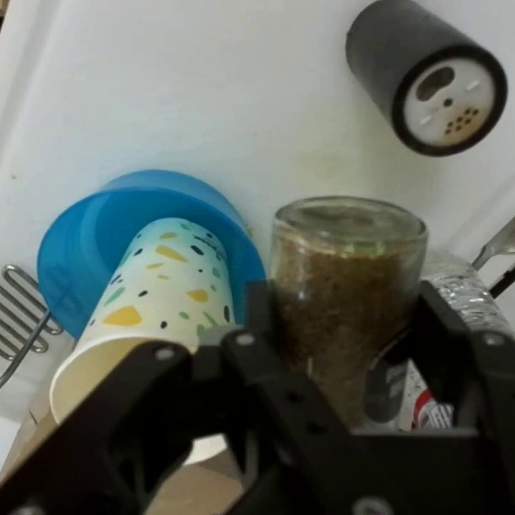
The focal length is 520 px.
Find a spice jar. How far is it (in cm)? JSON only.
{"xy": [345, 287], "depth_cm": 13.4}
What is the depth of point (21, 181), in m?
0.29
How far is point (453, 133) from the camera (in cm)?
17.9
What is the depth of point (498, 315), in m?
0.26
